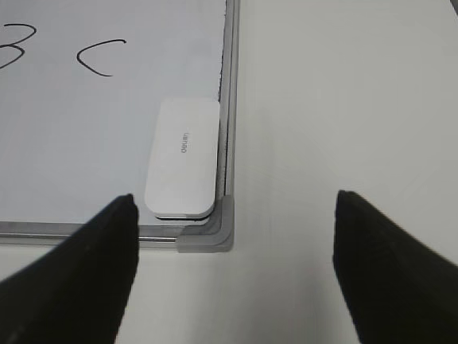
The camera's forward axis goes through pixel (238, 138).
Q: What is the vector from the point where the gripper's fingertips close together to the eraser? Camera axes: x right, y down, z forward. Unit: meters.
A: [-0.048, -0.008, 0.233]
